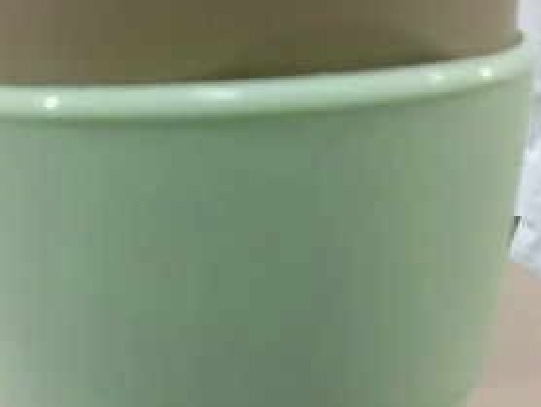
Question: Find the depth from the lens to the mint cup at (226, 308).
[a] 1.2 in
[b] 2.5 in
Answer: [b]

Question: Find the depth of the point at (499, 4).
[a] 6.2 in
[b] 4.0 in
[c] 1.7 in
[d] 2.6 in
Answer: [d]

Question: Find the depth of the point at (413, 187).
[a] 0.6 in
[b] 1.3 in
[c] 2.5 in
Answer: [c]

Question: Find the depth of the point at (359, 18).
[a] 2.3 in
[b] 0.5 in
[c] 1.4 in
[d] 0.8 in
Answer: [a]

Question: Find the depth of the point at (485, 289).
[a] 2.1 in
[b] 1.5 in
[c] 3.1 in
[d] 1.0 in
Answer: [c]

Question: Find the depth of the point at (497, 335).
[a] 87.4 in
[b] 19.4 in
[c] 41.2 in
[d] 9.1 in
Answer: [b]

